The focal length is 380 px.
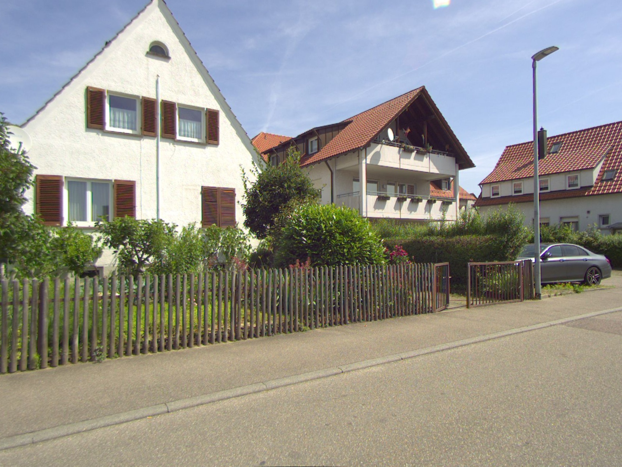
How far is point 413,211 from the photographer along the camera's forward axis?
73.3 ft

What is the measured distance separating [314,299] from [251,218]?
236 inches

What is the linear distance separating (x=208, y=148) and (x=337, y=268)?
8.72 metres

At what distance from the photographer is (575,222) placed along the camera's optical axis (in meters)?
25.4

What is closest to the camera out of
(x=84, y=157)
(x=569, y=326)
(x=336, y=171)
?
(x=569, y=326)

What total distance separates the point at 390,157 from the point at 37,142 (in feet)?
53.2

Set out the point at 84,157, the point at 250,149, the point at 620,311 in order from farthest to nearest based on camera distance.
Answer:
the point at 250,149
the point at 84,157
the point at 620,311

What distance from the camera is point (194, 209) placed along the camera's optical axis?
43.5 feet

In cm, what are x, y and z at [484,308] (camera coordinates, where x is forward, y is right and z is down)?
(844, 379, 157)

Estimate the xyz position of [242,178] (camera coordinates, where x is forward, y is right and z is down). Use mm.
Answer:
(14337, -2580, -1989)

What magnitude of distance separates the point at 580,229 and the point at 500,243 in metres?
15.1

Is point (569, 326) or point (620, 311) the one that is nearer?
point (569, 326)

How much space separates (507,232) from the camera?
37.2ft

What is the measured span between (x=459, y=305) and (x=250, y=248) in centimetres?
796

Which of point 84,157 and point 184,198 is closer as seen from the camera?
point 84,157

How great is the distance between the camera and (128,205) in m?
12.0

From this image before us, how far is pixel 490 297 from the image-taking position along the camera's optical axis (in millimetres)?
10285

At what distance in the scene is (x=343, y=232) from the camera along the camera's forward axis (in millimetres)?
7809

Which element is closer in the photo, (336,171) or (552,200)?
(336,171)

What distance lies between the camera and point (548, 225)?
79.7 ft

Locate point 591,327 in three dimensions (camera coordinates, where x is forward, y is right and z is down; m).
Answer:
(7.01, 5.05, 1.62)

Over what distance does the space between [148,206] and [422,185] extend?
749 inches

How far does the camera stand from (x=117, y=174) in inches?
470
